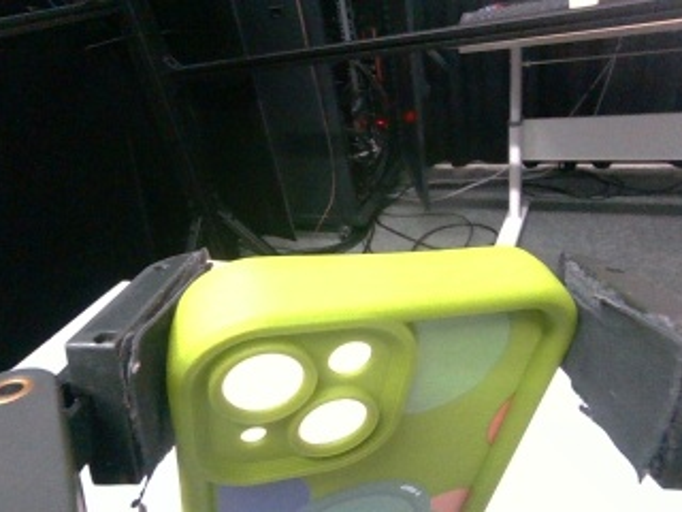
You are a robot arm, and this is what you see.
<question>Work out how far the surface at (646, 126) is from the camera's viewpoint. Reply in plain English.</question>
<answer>56.6 inches.</answer>
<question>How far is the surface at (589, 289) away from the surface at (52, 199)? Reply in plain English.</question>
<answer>Looks like 54.4 inches.</answer>
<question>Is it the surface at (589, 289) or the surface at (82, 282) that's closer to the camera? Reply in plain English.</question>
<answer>It's the surface at (589, 289).</answer>
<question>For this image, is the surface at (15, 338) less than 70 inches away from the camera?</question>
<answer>yes</answer>
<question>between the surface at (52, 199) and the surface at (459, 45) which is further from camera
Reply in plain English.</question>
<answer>The more distant is the surface at (52, 199).</answer>
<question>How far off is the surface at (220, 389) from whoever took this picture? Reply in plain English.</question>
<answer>Approximately 2.9 inches.</answer>
